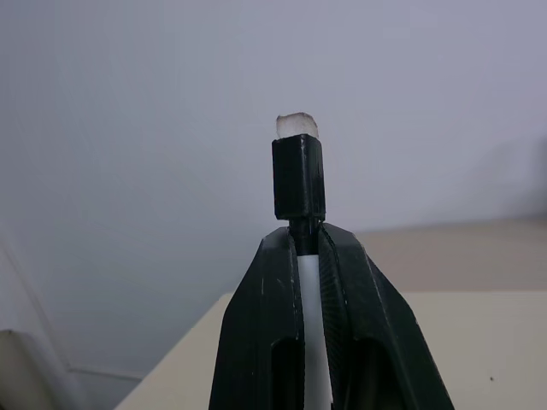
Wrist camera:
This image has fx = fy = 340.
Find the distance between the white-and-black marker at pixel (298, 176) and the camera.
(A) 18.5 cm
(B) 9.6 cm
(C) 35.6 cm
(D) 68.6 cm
B

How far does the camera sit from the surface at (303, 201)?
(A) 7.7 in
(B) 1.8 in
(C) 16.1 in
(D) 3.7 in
D

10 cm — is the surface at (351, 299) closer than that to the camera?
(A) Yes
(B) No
A

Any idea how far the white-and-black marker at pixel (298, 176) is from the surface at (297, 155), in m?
0.006 m

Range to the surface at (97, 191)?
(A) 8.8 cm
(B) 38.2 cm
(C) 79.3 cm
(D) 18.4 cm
C

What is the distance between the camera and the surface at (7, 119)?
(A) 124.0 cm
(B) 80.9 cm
B

